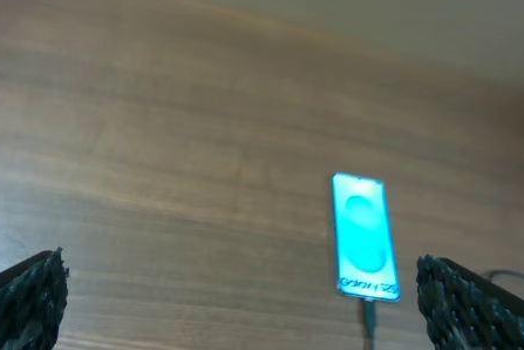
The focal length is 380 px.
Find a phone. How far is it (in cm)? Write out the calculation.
Position in the image: (365, 250)
Edges: (362, 177), (369, 298)
Size in the image = √((369 − 362)² + (298 − 177)²) = 121 px
True size ≈ 14.3 cm
Depth = focal length × true size / size in the image = 380 × 14.3 / 121 = 44.9 cm
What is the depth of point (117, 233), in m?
0.37
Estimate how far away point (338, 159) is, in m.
0.49
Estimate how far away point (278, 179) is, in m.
0.45
